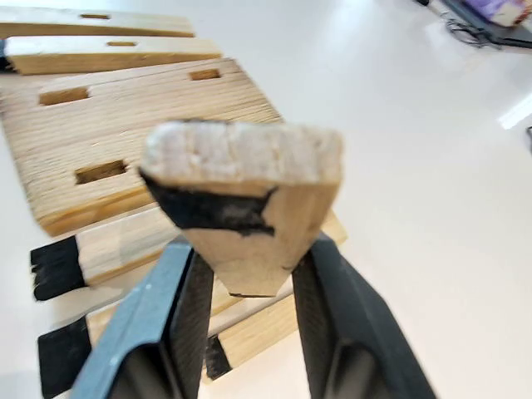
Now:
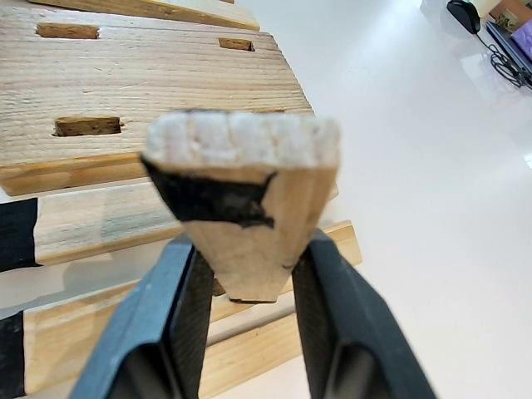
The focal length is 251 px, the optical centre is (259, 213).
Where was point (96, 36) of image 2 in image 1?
[88, 95]
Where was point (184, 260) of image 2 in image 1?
on the gripper
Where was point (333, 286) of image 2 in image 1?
on the gripper
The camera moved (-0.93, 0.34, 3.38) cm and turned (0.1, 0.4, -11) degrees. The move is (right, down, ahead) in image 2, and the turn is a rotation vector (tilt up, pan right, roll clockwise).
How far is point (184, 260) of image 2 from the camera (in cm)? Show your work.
Match in image 1: it moves with the camera, so can't triangulate
Depth ≈ 6.9 cm
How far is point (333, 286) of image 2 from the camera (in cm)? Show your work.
Match in image 1: it moves with the camera, so can't triangulate
Depth ≈ 6.2 cm
